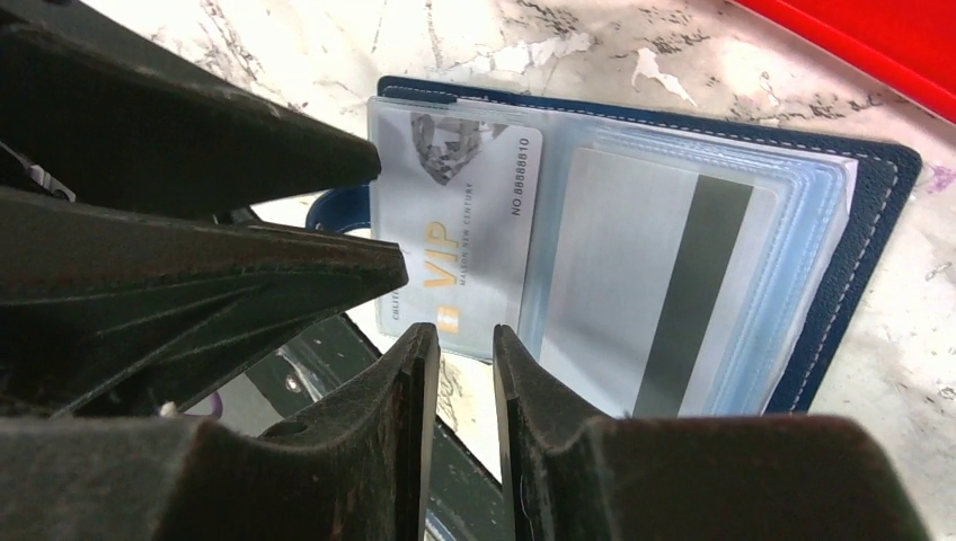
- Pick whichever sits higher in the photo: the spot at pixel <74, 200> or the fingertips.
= the spot at pixel <74, 200>
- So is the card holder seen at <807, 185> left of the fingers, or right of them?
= right
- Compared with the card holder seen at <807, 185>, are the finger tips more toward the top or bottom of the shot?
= bottom
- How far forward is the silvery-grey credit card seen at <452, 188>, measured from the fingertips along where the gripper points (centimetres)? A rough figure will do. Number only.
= 4
